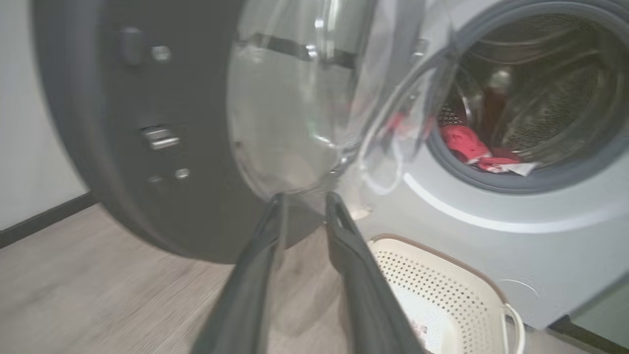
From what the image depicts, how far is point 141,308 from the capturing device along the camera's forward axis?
1.681 feet

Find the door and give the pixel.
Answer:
(172, 123)

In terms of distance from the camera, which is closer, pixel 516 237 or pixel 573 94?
pixel 573 94

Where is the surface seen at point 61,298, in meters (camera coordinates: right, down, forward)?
(-0.561, 0.248, 0.496)

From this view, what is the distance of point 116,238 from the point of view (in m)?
0.642

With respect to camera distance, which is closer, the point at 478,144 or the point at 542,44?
the point at 542,44

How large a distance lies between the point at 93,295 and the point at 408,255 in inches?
29.41

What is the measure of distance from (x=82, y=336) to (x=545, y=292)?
1008 mm

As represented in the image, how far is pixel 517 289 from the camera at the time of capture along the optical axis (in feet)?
1.853

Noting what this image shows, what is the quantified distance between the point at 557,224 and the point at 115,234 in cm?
105.7

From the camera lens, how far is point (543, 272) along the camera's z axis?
51.2 centimetres

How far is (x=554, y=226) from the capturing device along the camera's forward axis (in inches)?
18.21

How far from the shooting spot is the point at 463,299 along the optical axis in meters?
0.572

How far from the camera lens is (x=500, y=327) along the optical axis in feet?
1.469

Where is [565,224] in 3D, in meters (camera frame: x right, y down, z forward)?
(0.494, 0.075, 0.451)

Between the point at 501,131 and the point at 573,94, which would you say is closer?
the point at 573,94

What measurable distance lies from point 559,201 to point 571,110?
0.172 meters

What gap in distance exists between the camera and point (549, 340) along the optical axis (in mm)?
575
